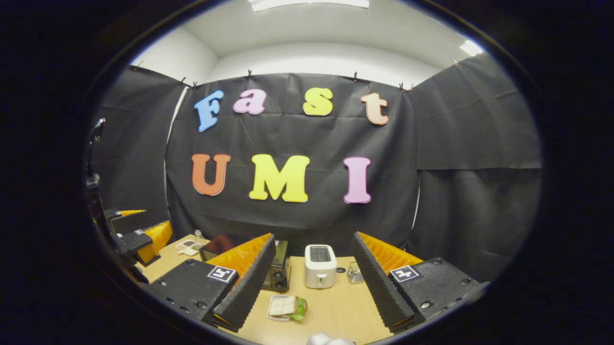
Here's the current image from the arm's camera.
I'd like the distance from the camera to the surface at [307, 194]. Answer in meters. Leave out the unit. 0.887
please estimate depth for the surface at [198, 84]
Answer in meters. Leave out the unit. 0.904
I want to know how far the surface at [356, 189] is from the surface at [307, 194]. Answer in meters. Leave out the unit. 0.288
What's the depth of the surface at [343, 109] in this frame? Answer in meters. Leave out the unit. 0.921
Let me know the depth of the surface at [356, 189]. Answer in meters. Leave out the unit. 0.874
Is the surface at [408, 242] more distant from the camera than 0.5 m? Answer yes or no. yes
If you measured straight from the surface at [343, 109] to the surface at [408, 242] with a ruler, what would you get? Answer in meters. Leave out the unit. 1.138
